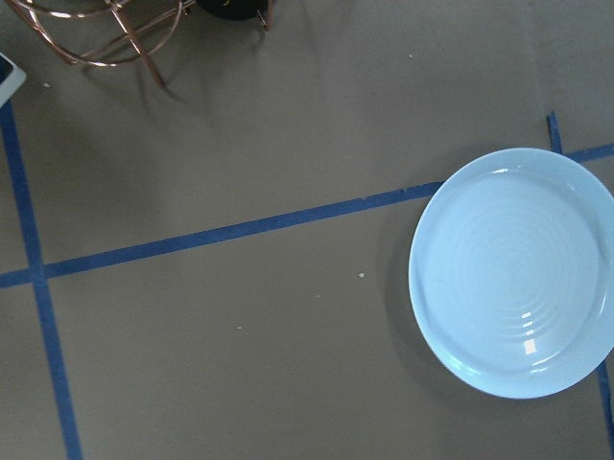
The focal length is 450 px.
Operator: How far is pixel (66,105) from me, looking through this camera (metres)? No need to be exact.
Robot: ~0.31 metres
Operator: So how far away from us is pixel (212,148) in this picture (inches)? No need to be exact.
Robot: ~13 inches
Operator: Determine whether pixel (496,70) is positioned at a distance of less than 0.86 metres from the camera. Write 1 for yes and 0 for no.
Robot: 1
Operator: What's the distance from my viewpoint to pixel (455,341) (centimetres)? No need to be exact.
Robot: ~34 centimetres
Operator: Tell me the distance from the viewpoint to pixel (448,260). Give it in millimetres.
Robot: ~343 millimetres
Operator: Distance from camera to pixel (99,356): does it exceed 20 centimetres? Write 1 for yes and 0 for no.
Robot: 1
